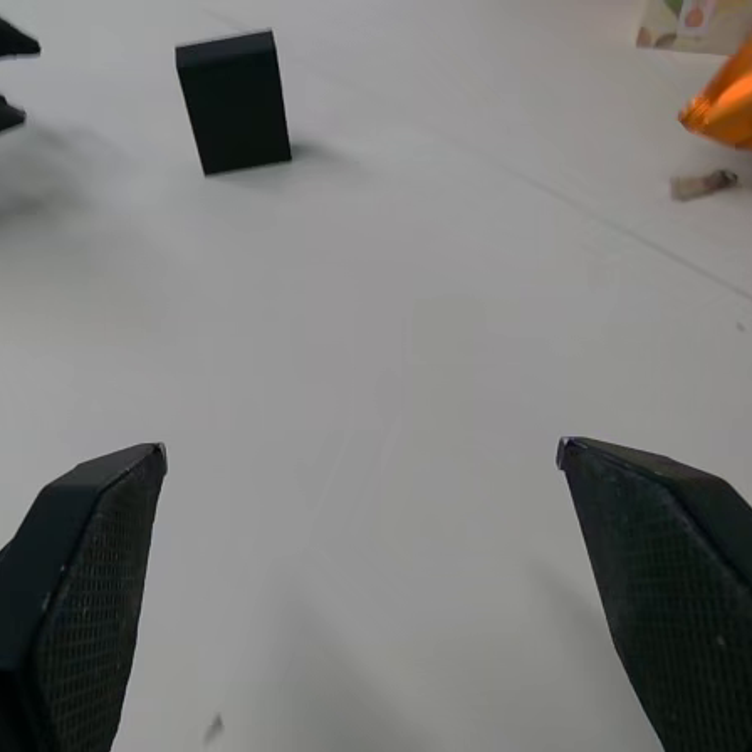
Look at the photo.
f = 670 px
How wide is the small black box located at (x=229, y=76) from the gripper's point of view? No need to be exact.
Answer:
4 cm
